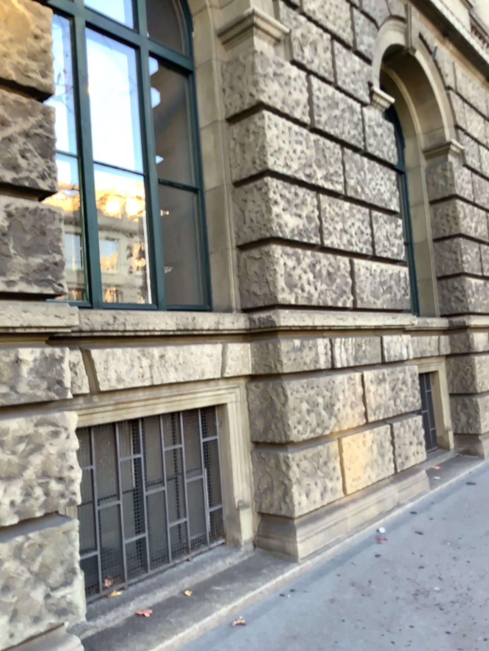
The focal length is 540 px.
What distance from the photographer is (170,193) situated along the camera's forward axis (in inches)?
191

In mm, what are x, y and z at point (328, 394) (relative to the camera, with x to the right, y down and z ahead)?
(682, 608, 4305)

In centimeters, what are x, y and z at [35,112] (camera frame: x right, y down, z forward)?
(-100, -100, 259)

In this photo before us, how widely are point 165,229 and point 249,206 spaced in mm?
1115

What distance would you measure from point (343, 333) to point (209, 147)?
188cm

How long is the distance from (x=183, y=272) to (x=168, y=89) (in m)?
1.56

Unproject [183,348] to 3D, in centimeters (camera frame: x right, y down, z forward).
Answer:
(-41, 20, 364)

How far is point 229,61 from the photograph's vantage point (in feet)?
13.8

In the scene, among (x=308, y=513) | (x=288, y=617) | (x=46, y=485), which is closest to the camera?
(x=46, y=485)

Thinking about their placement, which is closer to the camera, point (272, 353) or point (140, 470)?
point (140, 470)

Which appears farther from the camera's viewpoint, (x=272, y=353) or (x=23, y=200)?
(x=272, y=353)

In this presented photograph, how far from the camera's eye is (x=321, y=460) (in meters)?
4.15

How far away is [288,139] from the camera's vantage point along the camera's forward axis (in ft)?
13.9

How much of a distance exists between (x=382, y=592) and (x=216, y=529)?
1268 millimetres

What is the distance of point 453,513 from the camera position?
454cm

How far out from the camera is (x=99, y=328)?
299cm

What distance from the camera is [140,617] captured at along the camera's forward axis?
9.85 feet

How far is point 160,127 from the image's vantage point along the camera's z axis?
186 inches

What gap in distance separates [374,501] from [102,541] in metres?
2.38

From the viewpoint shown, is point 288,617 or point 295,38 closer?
point 288,617

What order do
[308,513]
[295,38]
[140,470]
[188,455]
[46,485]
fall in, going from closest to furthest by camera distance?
[46,485]
[140,470]
[188,455]
[308,513]
[295,38]

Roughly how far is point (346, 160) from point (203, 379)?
2483mm

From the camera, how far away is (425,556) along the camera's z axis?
12.4 feet
